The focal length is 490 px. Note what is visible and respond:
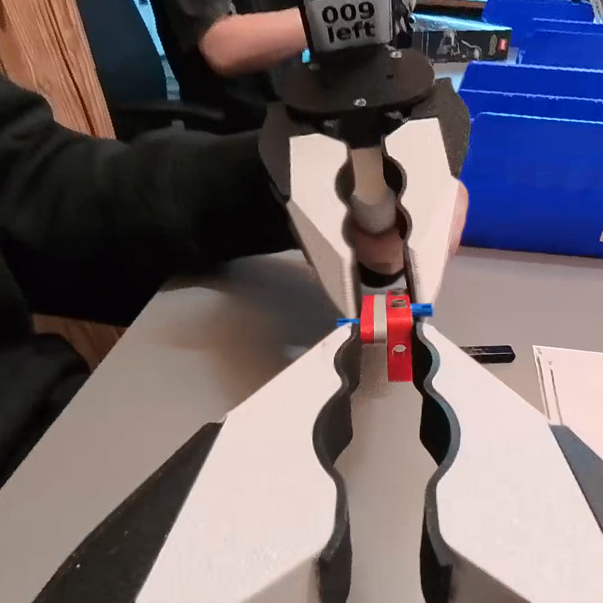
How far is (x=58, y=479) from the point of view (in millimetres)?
229

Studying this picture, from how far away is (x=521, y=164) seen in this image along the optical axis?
34.8 centimetres

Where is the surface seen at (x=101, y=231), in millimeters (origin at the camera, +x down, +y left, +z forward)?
(-39, 123, 358)

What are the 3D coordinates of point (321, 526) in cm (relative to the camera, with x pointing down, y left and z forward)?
(3.4, -0.4, 7.0)

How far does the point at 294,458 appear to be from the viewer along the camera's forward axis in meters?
0.084

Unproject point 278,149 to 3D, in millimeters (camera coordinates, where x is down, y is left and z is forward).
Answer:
(-63, 6, 232)

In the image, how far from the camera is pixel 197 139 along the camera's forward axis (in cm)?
35.7

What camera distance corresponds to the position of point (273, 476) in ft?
0.263

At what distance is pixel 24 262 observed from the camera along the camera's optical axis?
0.371 m

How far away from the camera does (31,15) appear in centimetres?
75.5

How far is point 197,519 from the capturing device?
0.074 meters

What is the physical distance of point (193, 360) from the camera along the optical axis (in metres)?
0.295

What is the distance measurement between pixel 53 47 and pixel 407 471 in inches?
31.44
